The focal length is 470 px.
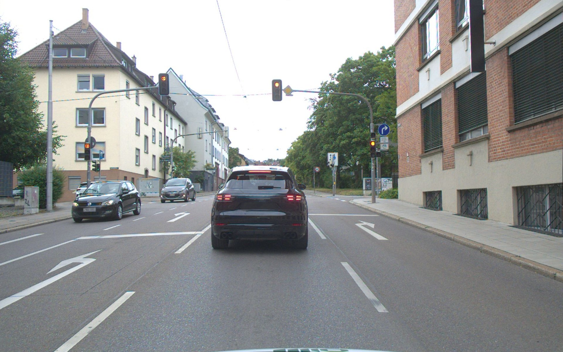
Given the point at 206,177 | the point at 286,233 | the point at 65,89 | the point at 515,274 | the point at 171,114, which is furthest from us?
the point at 206,177

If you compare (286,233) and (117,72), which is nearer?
(286,233)

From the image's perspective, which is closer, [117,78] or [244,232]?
[244,232]

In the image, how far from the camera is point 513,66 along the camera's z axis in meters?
13.2

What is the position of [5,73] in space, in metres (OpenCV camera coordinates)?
(-14.33, -4.85, 24.20)

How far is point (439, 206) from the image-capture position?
19.3 metres

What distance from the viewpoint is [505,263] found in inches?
336

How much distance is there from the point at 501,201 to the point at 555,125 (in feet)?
10.5

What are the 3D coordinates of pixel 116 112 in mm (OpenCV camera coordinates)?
(-15013, -5122, 41951)

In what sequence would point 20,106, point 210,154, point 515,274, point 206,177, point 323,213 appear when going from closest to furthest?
1. point 515,274
2. point 323,213
3. point 20,106
4. point 206,177
5. point 210,154

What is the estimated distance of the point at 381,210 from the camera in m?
19.4

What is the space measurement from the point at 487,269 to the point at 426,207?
12492 mm

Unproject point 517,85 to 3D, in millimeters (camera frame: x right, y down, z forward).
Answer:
(6368, -2288, 13004)

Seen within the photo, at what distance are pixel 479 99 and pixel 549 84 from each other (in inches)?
154

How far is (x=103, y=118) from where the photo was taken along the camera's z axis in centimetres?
4520

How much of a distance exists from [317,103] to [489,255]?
1697 inches

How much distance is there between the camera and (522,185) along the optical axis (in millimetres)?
12866

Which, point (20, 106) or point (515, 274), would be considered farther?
point (20, 106)

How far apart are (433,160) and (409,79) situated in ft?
16.5

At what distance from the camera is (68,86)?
4194 cm

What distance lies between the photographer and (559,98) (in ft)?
36.7

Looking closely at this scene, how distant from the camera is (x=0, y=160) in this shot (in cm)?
2422

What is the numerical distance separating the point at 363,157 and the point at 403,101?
2302 cm
